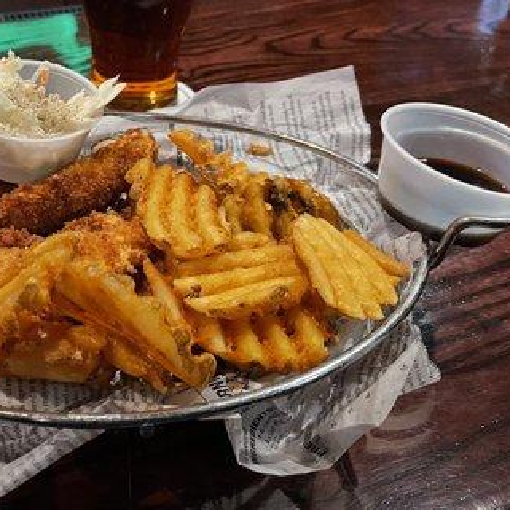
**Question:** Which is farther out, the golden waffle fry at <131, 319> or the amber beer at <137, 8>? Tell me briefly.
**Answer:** The amber beer, I'd say.

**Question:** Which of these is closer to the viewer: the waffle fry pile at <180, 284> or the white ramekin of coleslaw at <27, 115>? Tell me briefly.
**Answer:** The waffle fry pile sits closer.

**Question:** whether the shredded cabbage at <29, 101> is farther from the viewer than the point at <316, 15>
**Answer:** No.

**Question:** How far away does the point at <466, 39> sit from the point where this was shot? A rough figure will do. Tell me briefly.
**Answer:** Somewhere near 77 cm.

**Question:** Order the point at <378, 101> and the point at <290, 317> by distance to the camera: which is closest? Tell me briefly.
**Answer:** The point at <290, 317> is closest.

